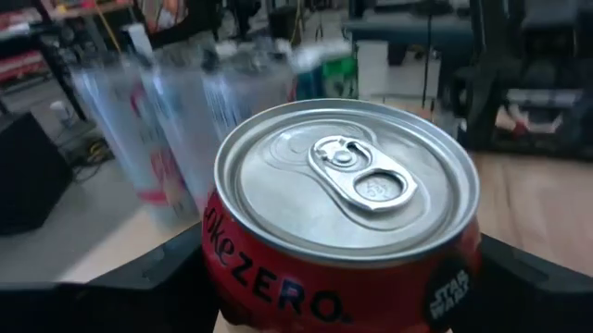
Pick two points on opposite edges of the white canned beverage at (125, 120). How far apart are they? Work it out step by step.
True size ≈ 14.4 cm
Opposite edges: (102, 63), (165, 219)
Apparent size = √((165 − 102)² + (219 − 63)²) = 168 px
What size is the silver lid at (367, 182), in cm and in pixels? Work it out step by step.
True size ≈ 5.8 cm
Opposite edges: (215, 176), (478, 187)
Apparent size = √((478 − 215)² + (187 − 176)²) = 263 px
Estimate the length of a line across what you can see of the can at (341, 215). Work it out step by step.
True size ≈ 6.1 cm
Opposite edges: (203, 215), (474, 215)
Apparent size = 474 − 203 = 271 px
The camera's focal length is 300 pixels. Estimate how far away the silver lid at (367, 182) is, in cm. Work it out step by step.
Depth = focal length × true size ÷ apparent size = 300 × 5.8 ÷ 263 = 6.6 cm
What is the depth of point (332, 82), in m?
0.288
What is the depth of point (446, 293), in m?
0.060
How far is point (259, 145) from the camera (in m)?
0.076
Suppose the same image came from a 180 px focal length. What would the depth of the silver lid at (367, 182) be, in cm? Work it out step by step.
Depth = focal length × true size ÷ apparent size = 180 × 5.8 ÷ 263 = 4.0 cm
